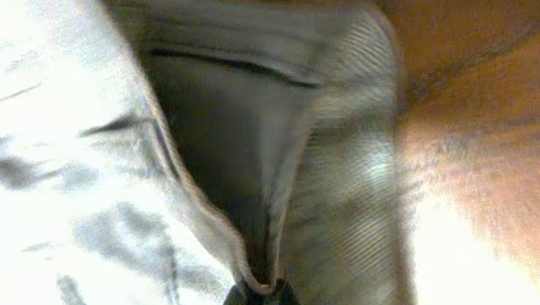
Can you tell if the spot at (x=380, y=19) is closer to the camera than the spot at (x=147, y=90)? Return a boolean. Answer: True
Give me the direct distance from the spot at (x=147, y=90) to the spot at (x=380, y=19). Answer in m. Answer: 0.079 m
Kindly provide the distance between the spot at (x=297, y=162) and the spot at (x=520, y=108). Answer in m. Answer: 0.062 m
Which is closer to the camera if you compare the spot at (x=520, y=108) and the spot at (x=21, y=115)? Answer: The spot at (x=520, y=108)
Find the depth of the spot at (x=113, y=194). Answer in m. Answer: 0.156 m
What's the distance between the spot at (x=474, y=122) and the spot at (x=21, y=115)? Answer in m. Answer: 0.163 m
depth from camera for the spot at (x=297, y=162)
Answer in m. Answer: 0.131 m
